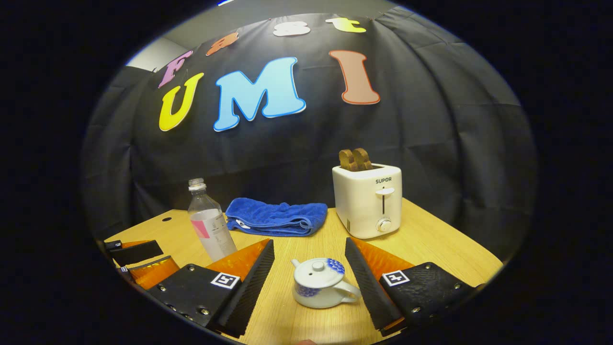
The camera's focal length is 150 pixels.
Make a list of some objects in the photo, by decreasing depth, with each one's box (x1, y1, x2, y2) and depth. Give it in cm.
blue towel: [226, 197, 328, 237]; 46.0 cm
blue letter M: [214, 57, 306, 132]; 43.9 cm
white toaster: [332, 163, 402, 239]; 27.7 cm
clear plastic bottle: [188, 178, 237, 262]; 18.4 cm
white blue teapot: [291, 258, 361, 309]; 12.4 cm

